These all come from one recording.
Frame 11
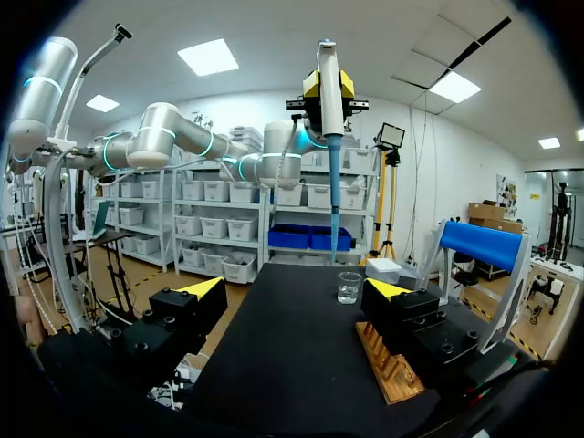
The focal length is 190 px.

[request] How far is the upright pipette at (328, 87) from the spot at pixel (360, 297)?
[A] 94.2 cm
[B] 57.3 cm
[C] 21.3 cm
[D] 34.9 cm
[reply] B
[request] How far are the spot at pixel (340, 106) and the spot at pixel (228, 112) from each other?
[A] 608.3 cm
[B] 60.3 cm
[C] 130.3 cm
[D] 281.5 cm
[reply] D
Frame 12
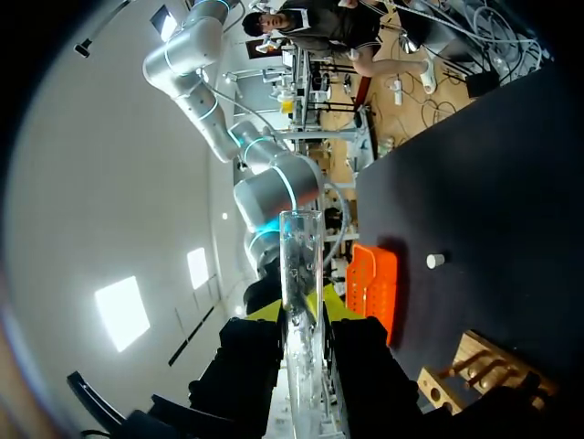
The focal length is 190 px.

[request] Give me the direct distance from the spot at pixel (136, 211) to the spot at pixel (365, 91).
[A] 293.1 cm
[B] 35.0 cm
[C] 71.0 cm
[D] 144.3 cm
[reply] A
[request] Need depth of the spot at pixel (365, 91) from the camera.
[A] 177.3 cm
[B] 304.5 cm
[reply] A
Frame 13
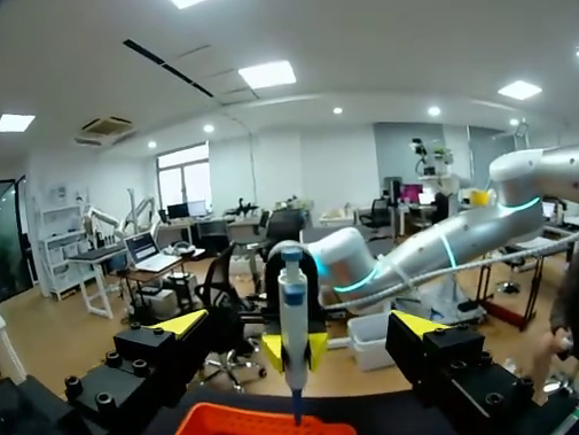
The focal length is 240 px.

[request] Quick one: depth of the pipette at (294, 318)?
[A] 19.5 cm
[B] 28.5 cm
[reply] A
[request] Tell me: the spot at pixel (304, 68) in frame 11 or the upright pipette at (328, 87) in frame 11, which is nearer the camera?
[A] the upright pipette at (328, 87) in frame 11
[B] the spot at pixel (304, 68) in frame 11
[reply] A
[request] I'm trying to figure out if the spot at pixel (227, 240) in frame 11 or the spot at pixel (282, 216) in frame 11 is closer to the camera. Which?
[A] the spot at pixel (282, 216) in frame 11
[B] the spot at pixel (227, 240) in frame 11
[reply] B
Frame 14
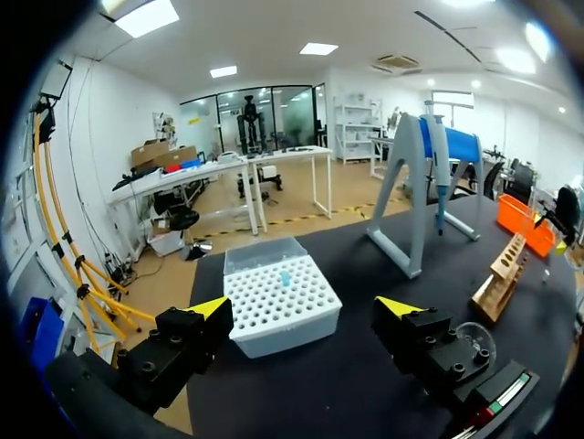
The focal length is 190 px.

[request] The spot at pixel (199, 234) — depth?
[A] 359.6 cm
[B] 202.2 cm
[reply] B
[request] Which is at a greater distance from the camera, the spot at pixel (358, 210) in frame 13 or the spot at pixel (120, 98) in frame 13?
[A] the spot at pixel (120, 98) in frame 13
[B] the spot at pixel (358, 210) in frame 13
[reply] B
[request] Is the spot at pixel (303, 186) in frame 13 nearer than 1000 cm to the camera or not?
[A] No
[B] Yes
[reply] B
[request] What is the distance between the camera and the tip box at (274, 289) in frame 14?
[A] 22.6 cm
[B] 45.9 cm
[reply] A
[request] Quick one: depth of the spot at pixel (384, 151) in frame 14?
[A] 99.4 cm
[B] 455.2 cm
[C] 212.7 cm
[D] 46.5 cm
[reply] B
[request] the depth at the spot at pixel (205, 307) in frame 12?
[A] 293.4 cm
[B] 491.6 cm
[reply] A
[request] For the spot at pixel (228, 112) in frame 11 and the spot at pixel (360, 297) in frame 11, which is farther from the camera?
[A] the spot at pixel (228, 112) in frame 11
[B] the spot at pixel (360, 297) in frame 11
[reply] A
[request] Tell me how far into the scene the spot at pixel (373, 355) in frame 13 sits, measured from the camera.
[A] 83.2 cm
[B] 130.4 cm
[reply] B
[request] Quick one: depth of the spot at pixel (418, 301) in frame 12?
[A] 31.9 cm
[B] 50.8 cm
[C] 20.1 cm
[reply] A
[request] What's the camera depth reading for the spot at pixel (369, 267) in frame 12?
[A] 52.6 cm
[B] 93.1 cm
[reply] A
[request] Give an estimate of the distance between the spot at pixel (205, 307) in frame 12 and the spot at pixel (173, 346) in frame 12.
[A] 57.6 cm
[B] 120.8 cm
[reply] B
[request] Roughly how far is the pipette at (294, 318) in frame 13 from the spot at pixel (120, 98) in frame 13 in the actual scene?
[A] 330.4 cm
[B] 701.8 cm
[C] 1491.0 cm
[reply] A
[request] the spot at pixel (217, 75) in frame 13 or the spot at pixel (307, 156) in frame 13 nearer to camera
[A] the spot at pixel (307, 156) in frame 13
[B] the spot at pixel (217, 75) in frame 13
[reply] B
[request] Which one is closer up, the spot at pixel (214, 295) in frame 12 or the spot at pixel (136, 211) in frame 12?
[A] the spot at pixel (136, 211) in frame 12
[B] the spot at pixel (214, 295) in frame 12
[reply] A
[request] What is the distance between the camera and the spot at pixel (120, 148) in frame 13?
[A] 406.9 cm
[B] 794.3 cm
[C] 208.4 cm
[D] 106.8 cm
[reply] A
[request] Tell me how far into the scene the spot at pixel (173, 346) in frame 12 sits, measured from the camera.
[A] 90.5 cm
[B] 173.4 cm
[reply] B
